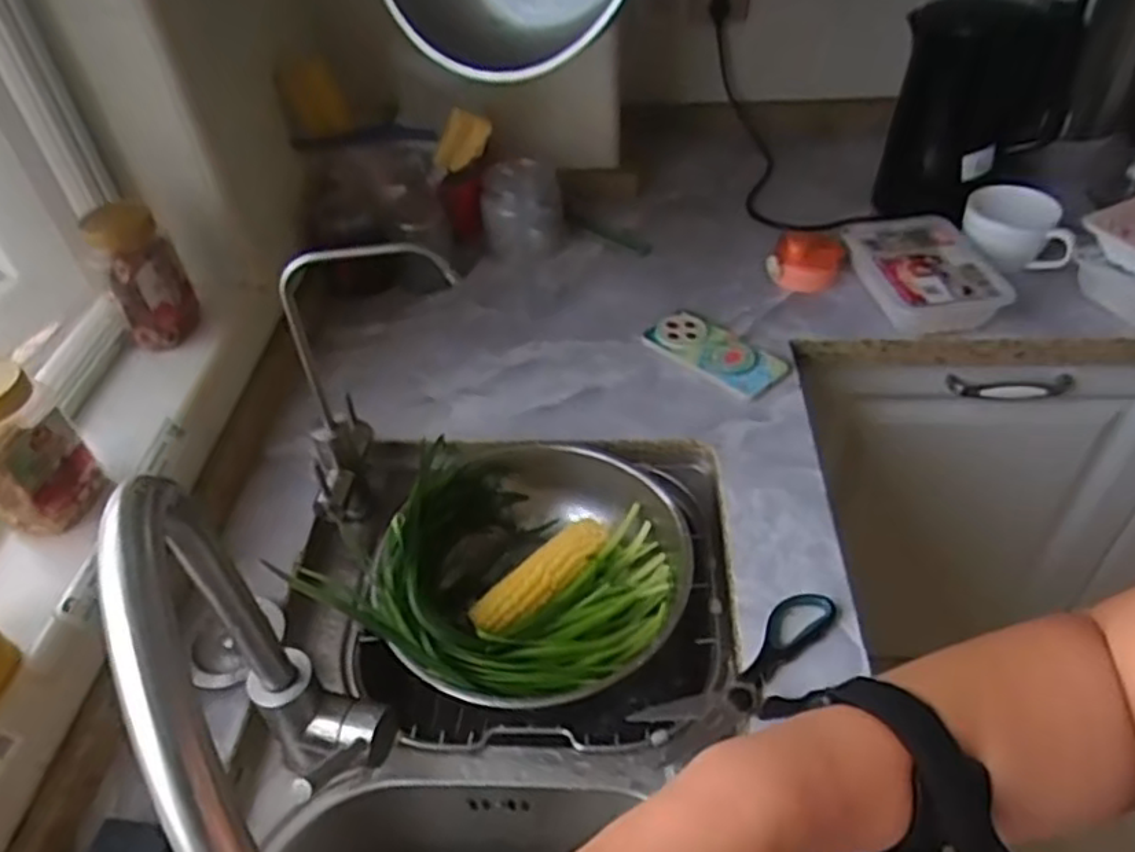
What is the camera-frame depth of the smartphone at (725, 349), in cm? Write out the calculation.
Opposite edges: (656, 321), (774, 385)
True size across the view ~ 15.3 cm
Apparent size = sqrt((774 - 656)**2 + (385 - 321)**2) = 134 px
Focal length ~ 800 px
Depth = focal length * true size / apparent size = 800 * 15.3 / 134 = 91.3 cm
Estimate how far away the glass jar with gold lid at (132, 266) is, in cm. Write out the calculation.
Opposite edges: (108, 202), (178, 345)
True size across the view ~ 16.0 cm
Apparent size = sqrt((178 - 108)**2 + (345 - 202)**2) = 159 px
Depth = focal length * true size / apparent size = 800 * 16.0 / 159 = 80.5 cm
